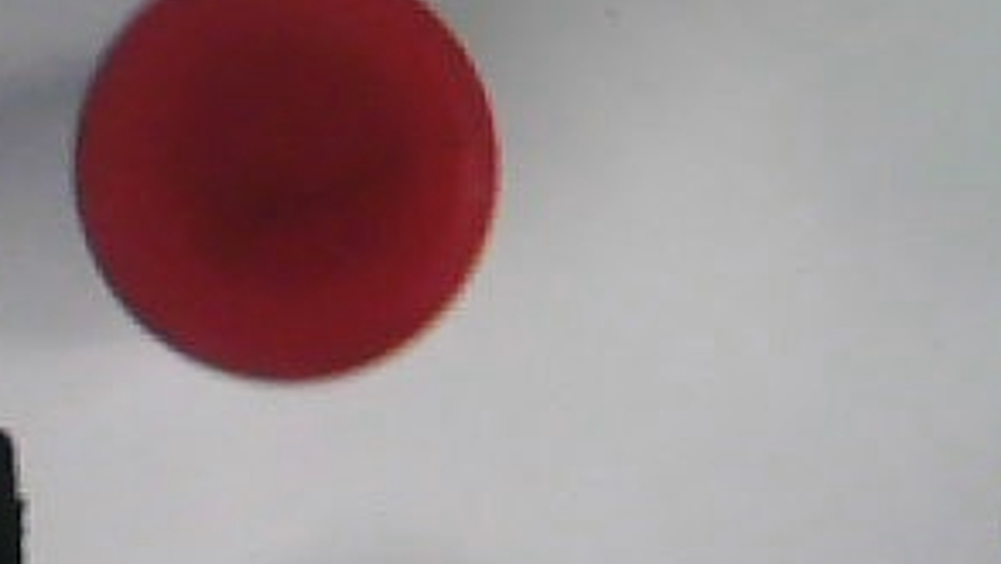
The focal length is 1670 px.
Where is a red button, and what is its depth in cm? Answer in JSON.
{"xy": [288, 131], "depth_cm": 15.5}
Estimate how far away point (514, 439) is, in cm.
22.7
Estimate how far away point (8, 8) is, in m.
0.22
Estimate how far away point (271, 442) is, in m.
0.22
